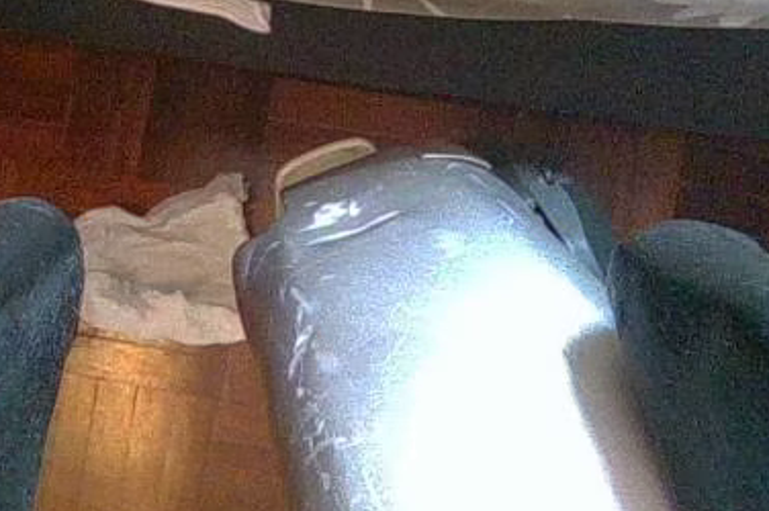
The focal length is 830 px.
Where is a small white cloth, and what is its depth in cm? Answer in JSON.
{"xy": [158, 279], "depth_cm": 52.8}
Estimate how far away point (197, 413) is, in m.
0.543
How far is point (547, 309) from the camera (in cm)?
11.1
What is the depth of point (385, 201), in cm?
15.0
